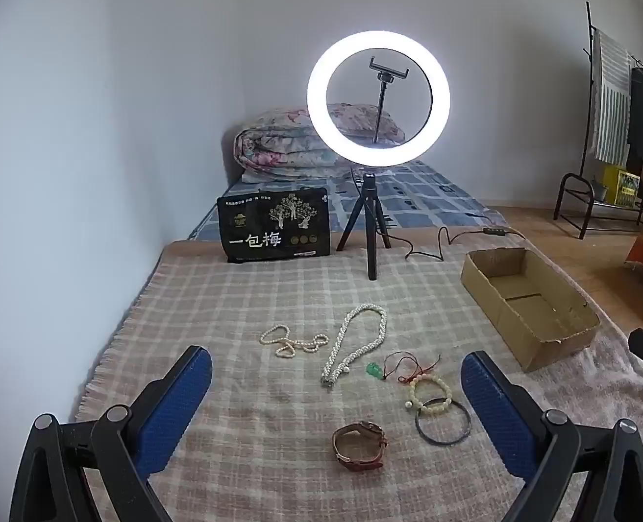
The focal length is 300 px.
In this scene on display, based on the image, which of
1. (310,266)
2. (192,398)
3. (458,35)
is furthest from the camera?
(458,35)

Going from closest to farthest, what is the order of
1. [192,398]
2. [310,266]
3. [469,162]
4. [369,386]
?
1. [192,398]
2. [369,386]
3. [310,266]
4. [469,162]

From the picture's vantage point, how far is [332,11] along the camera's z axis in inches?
50.09

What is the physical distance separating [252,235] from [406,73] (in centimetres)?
43.6

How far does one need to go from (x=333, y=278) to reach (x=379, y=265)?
4.20 inches

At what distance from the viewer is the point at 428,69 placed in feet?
1.40

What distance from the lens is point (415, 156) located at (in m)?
0.52

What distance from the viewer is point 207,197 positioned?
3.297 ft

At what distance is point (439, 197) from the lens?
3.514 feet

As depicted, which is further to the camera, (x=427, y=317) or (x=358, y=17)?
(x=358, y=17)

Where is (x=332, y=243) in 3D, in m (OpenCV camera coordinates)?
(0.025, -0.042, 0.710)

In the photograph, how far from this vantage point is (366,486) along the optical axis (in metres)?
0.24

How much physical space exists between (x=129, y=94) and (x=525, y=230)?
197.3cm

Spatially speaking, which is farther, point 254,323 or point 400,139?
point 400,139

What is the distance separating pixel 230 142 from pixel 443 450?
1375mm

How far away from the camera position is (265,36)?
1338 millimetres

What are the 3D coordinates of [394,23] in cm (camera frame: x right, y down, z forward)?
(40.5, -137.0, 130.7)

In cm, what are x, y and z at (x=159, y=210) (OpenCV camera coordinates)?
(-39.7, -12.3, 65.6)

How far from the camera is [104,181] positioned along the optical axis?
16.95 inches

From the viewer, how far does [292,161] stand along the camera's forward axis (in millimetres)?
1232

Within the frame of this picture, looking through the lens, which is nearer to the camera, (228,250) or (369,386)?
(369,386)

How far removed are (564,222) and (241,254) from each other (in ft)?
7.18

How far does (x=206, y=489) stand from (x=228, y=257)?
1.607 feet
